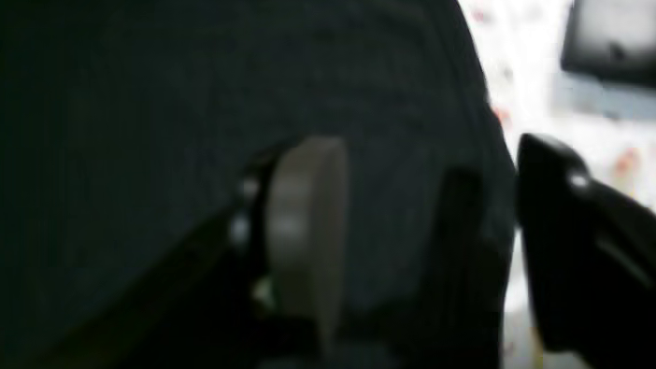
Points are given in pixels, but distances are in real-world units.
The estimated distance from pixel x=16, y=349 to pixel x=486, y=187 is 24 centimeters.
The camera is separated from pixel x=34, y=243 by 29 centimeters.
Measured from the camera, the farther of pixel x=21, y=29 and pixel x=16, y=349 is pixel x=21, y=29.
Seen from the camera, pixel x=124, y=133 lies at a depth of 29 centimeters.
